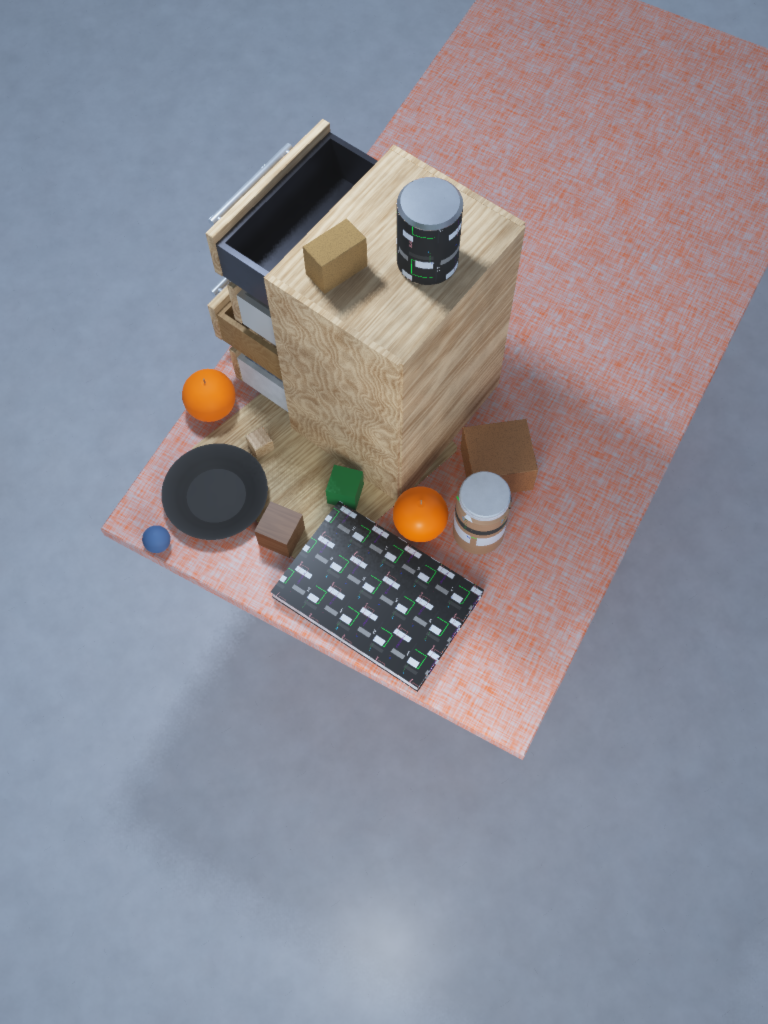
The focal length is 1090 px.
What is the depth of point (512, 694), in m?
1.48
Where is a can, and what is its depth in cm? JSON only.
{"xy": [428, 230], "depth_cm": 119.6}
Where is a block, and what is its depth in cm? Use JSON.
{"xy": [345, 486], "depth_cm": 155.7}
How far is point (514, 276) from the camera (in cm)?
141.1
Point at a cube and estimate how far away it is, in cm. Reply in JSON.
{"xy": [280, 529], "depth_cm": 152.3}
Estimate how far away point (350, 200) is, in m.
1.35
